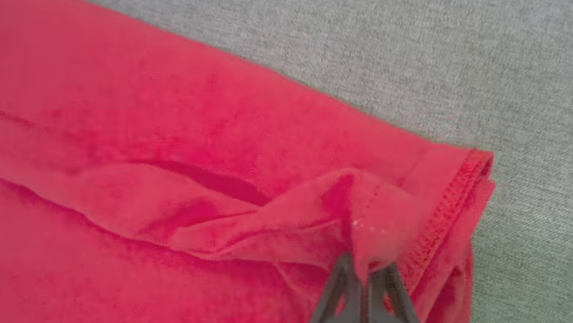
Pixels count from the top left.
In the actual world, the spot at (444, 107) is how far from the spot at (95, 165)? Close to 13.8 cm.
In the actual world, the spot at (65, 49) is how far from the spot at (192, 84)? Close to 6.1 cm.
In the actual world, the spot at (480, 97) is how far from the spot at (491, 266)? Close to 6.2 cm.
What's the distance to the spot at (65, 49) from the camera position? 18.7 cm.
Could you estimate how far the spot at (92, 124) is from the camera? Roughly 17.8 cm.
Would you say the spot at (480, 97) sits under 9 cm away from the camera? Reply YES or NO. NO
